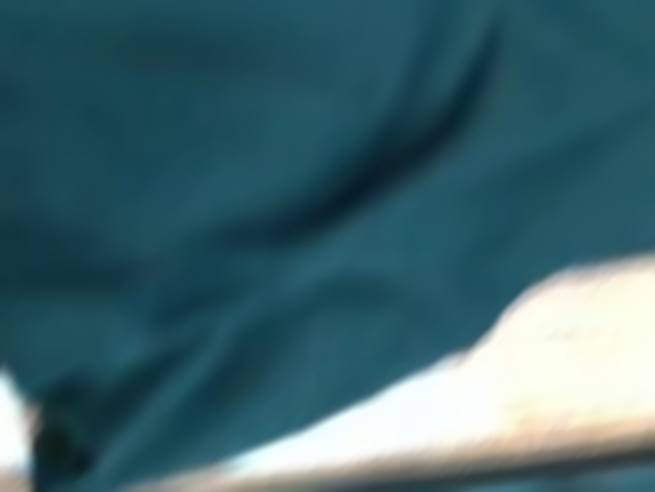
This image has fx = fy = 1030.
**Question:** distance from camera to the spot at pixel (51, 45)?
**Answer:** 30.5 cm

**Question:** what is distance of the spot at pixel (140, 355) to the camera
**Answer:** 34.3 cm

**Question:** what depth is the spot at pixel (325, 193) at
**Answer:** 35.2 cm

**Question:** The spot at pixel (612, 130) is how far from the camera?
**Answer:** 37.4 cm

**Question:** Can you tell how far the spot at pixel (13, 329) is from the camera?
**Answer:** 33.0 cm

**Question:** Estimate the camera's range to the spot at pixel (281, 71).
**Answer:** 32.9 cm

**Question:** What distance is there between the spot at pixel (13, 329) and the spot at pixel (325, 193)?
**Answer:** 11.2 cm

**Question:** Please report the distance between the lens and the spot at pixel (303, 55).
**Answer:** 33.0 cm

